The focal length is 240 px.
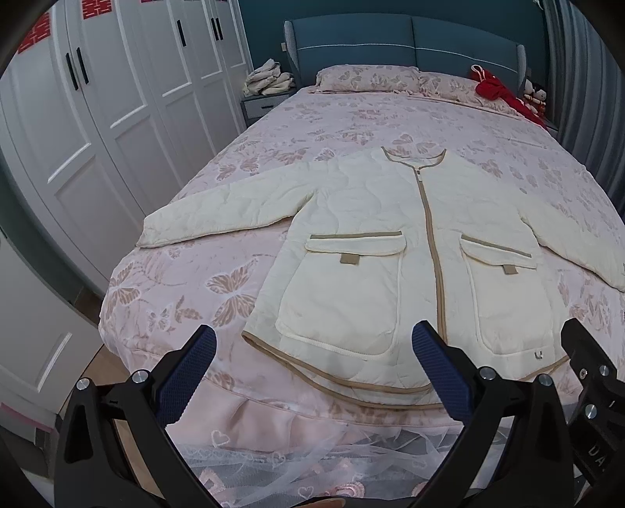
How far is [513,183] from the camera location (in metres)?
0.501

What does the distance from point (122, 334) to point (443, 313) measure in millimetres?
553

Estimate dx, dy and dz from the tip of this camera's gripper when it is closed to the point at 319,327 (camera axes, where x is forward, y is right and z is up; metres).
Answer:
(0.168, 0.009, -0.059)

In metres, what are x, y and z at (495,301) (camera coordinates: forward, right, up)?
(0.276, 0.270, -0.071)

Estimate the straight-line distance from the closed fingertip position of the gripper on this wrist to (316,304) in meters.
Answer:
0.193

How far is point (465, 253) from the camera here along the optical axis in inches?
13.67

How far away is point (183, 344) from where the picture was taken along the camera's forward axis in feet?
1.055

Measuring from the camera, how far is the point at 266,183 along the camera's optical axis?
0.557 m

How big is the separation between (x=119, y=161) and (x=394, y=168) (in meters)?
1.233

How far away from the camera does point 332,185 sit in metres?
0.522

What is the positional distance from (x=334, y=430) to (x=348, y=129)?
2.922 ft

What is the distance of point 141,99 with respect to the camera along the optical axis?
84.9 centimetres

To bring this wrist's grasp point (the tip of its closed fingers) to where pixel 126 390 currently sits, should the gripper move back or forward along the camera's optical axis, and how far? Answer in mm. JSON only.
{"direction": "back", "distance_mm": 79}

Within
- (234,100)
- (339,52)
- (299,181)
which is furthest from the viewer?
(234,100)

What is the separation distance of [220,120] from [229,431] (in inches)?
75.78

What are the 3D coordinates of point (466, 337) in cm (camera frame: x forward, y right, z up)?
(25.7, 20.5, -11.0)

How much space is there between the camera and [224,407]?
0.821 ft

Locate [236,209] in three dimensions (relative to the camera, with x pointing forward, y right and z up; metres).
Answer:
(0.510, -0.169, 0.098)

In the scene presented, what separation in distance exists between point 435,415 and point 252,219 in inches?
18.57

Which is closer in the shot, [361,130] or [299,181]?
[299,181]

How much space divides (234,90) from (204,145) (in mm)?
641

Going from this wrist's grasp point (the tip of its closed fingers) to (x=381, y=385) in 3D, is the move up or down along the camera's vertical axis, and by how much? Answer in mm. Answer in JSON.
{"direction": "down", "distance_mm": 118}

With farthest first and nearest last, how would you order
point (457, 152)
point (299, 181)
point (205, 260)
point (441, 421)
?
point (457, 152)
point (299, 181)
point (205, 260)
point (441, 421)

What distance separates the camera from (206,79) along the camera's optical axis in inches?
49.96

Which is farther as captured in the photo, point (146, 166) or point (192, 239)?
point (146, 166)

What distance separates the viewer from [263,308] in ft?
1.073

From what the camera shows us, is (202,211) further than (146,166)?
No
